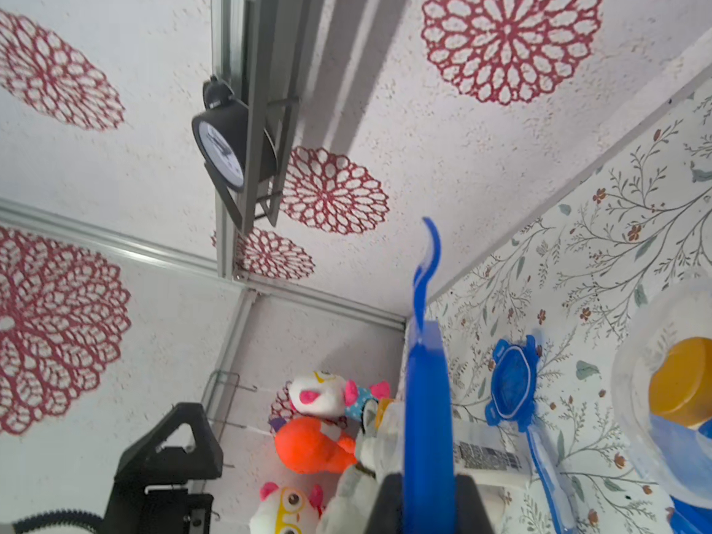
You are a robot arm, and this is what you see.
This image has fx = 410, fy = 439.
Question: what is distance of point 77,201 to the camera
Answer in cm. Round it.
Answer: 86cm.

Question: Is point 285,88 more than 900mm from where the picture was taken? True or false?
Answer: False.

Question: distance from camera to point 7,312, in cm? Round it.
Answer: 89cm.

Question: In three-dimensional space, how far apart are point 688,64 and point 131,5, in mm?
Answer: 564mm.

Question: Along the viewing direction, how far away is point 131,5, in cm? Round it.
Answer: 47cm.

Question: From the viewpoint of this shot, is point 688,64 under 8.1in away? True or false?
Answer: False.

